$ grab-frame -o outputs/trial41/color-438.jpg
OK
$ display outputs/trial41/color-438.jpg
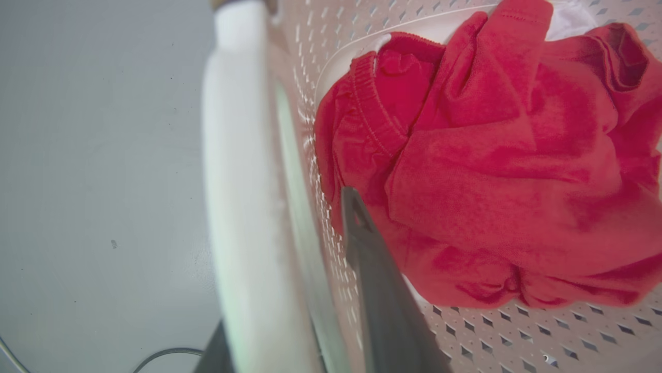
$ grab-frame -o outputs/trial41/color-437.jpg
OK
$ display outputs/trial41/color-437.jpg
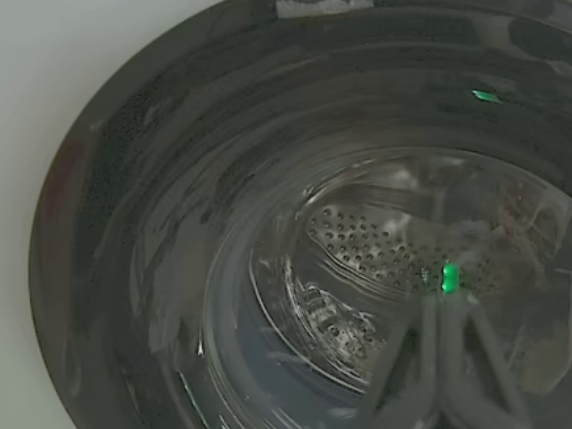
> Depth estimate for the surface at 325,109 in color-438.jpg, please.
Approx. 18.4 centimeters
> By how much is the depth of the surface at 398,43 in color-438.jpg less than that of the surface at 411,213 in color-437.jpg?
24.1 centimeters
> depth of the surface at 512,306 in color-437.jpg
Approx. 43.5 centimeters
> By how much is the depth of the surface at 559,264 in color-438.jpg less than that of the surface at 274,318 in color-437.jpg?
35.3 centimeters
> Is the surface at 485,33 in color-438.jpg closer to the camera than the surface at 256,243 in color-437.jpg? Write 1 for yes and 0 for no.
1
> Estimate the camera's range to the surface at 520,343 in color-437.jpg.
Approx. 44.4 centimeters
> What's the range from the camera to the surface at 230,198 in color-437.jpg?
Approx. 40.3 centimeters
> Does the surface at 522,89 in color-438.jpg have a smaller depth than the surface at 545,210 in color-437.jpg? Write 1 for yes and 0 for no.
1
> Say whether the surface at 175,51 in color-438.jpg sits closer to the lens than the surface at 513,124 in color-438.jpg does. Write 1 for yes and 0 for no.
0
